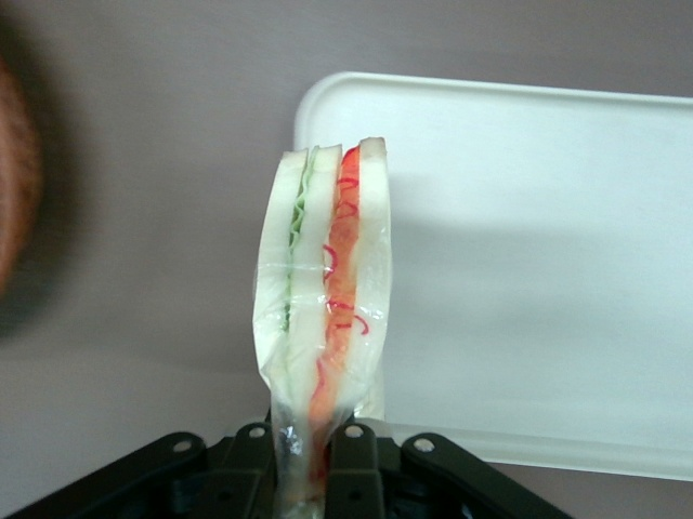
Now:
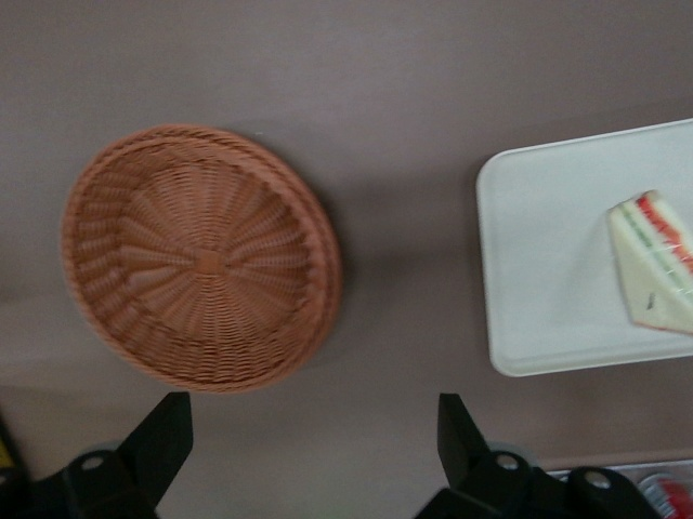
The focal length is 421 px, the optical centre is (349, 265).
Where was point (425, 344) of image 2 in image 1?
[196, 365]
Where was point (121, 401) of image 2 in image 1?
out of view
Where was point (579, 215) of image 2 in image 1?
[457, 217]
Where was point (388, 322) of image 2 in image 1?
[143, 317]
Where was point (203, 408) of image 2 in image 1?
out of view
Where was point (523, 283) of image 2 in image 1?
hidden
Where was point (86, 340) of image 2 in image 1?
out of view
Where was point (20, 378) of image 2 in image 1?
out of view
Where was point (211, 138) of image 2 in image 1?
out of view
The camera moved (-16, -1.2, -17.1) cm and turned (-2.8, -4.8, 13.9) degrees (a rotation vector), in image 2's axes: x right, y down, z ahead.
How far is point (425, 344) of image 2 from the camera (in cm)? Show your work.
In image 1: (196, 365)
Lens distortion: small
With the camera's turn undone = (196, 365) rotated by (2.8, 4.8, -13.9) degrees = (261, 370)
Shift in x = 261 - 425 = -164 px
Pixels from centre = 261 - 349 = -88 px
Depth = (focal length * move right - pixels from centre * move ahead) / shift = (421 * (-16) - (-88) * (-17.1)) / (-164) = (-6736 - 1504.8) / (-164) = -8240.8 / (-164) = 50.2 cm
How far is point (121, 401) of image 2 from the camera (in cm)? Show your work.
In image 1: out of view, so can't triangulate
Estimated depth ≈ 55.8 cm
